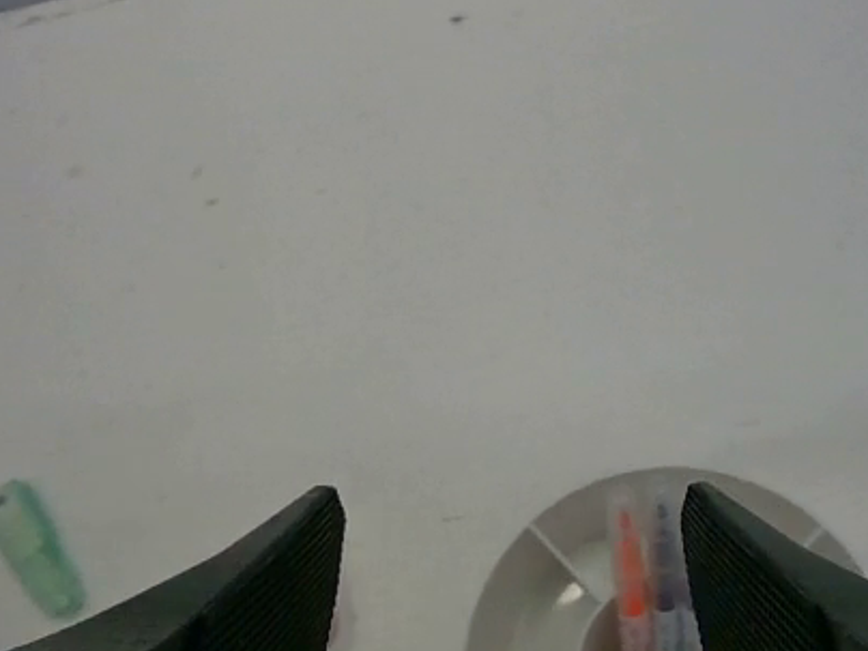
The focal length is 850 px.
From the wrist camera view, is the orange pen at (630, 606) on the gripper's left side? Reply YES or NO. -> NO.
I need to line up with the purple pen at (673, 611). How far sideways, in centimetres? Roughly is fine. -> Right by 5 centimetres.
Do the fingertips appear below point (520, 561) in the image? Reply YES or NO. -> NO.
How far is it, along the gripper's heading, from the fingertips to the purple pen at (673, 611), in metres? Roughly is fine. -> About 0.03 metres.
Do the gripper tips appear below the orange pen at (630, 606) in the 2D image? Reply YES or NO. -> NO.
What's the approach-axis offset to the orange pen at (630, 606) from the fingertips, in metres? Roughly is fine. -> About 0.03 metres.
